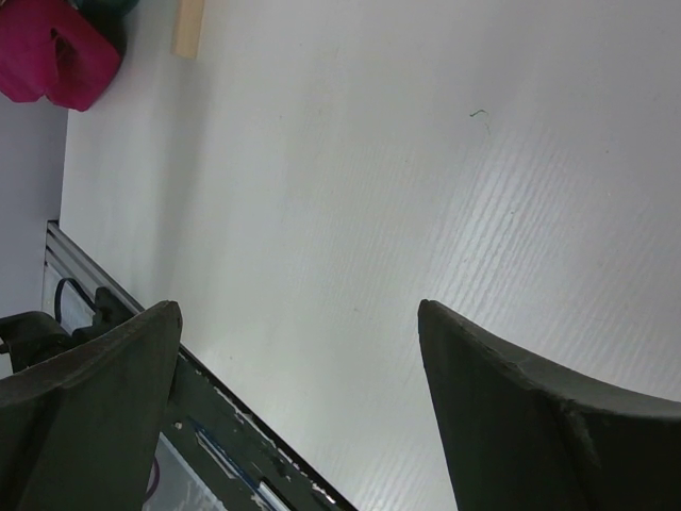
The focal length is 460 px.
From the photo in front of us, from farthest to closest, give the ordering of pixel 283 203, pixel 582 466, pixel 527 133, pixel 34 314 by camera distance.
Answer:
pixel 34 314 > pixel 283 203 > pixel 527 133 > pixel 582 466

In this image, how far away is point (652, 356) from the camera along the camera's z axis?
24.0 cm

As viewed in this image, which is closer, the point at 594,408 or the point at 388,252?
the point at 594,408

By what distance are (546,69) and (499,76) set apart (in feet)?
0.082

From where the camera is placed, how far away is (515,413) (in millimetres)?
84

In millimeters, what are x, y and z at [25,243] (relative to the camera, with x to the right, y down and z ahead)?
(-520, -20, 713)

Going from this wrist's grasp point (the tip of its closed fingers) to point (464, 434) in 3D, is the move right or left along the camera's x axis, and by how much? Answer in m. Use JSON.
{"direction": "right", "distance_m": 0.043}

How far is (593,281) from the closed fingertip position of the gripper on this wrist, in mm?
180

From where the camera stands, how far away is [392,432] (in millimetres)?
338

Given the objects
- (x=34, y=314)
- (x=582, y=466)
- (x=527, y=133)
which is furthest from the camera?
(x=34, y=314)

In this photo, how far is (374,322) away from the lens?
1.117 feet

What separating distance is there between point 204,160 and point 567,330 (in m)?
0.349

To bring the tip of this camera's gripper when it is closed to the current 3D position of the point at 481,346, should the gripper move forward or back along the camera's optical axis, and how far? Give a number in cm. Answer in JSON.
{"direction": "back", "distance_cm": 4.4}

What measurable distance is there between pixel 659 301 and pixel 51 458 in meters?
0.262

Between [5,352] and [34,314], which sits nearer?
[5,352]

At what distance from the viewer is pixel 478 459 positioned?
102mm

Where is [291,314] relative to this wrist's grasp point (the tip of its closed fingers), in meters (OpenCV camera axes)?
(-0.029, 0.033, 0.244)

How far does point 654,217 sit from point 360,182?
0.579 ft

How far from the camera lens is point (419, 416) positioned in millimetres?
323

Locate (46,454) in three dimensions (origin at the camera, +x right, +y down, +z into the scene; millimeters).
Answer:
(-46, 31, 68)

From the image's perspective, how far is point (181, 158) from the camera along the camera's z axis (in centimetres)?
47.6

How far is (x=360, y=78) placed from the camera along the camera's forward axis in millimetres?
332

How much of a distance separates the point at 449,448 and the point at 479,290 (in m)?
0.182

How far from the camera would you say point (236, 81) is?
1.355 feet

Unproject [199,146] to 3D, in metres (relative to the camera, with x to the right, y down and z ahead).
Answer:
(-0.143, -0.110, 0.453)

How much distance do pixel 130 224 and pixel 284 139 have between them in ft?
0.923

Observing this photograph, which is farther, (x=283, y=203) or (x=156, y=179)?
(x=156, y=179)
